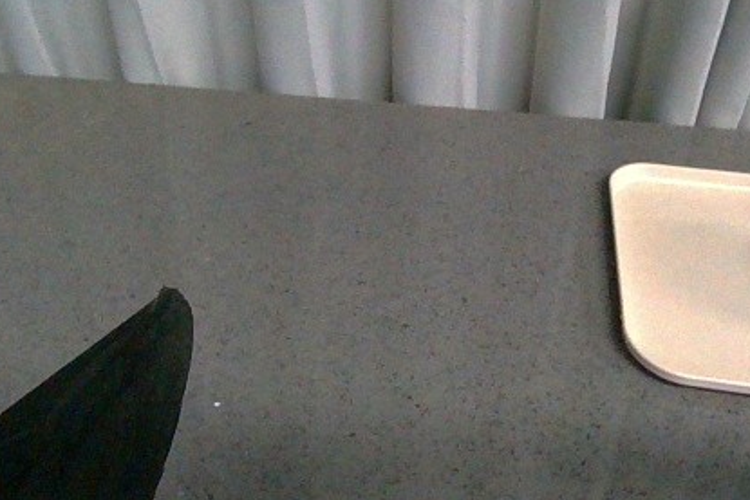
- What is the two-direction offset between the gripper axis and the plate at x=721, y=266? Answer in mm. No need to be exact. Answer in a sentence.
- Go 199 mm to the right and 230 mm down.
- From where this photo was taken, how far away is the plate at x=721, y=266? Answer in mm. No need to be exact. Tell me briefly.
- Estimated at 482 mm.
